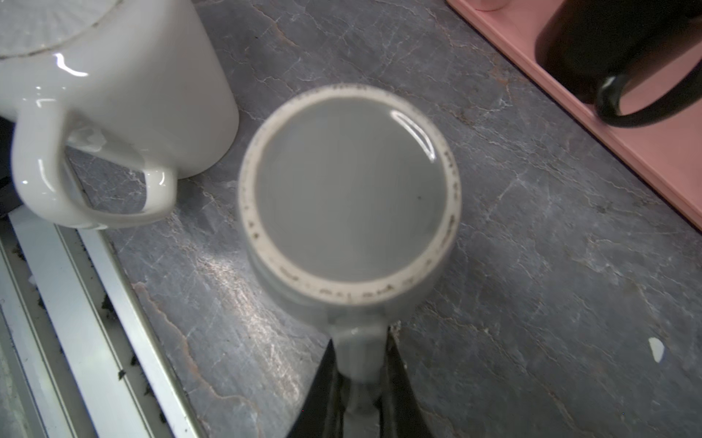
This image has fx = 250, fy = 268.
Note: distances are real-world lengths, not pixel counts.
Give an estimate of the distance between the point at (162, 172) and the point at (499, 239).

The point at (499, 239) lies at a distance from the point at (162, 172) of about 8.4 in.

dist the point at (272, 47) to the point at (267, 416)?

Measured in 3D, the distance from the point at (272, 47) to the point at (267, 416) is 9.4 in.

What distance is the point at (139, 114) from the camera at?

The point at (139, 114) appears at a camera distance of 4.3 in.

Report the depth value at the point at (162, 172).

The point at (162, 172) has a depth from the camera of 5.7 in.

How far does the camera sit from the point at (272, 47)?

The point at (272, 47) sits 7.9 in from the camera.

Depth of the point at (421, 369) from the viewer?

The camera's distance to the point at (421, 369) comes out to 5.6 in.

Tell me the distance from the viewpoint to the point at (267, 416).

From the lens, the point at (267, 416) is about 5.3 in away.

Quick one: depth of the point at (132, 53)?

The depth of the point at (132, 53) is 3.7 in.

